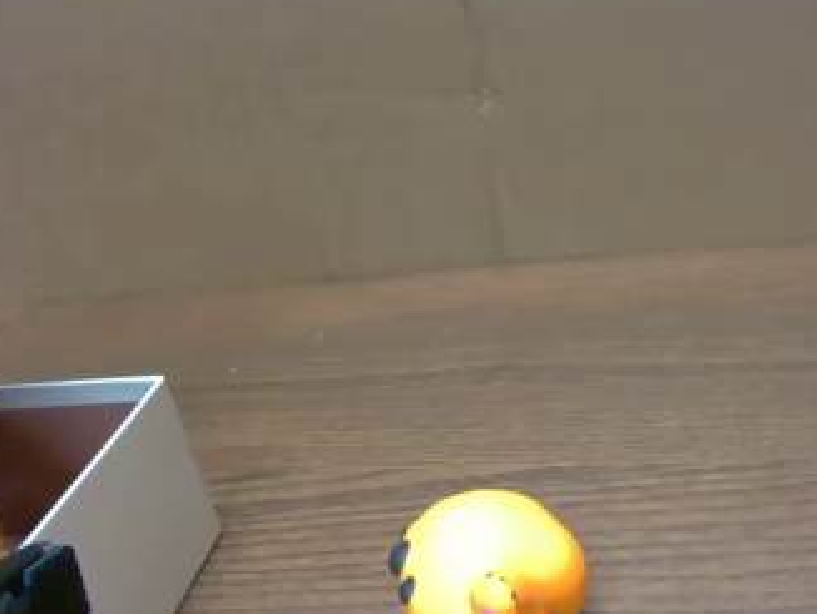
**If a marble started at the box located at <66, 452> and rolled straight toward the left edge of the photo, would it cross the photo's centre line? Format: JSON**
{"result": "no"}

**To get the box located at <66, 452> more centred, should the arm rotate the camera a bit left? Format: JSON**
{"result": "yes"}

